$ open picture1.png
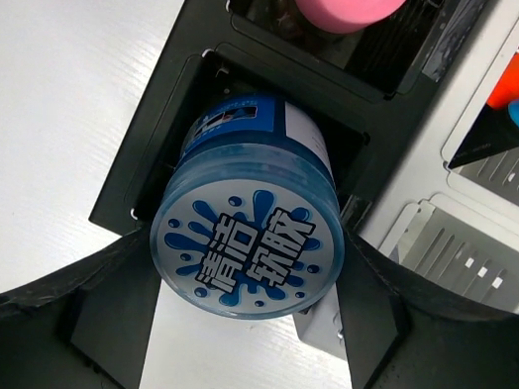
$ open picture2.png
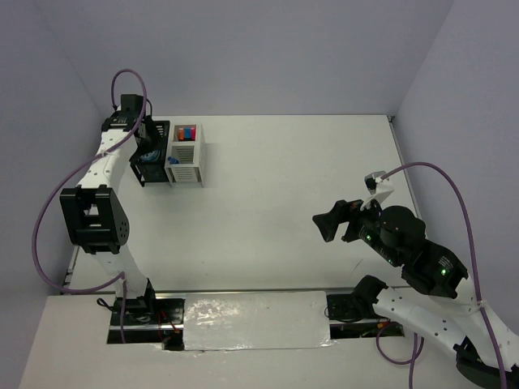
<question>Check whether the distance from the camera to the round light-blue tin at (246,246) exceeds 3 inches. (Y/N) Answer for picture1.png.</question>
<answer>Y</answer>
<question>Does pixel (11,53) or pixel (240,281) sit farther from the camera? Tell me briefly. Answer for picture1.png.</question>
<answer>Pixel (11,53).</answer>
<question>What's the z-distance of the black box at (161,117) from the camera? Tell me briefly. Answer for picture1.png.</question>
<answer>The black box at (161,117) sits about 6.1 inches away.</answer>
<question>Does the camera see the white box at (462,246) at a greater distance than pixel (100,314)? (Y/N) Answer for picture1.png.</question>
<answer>Y</answer>
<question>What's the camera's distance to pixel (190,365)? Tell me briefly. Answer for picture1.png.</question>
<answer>13.0 inches from the camera.</answer>
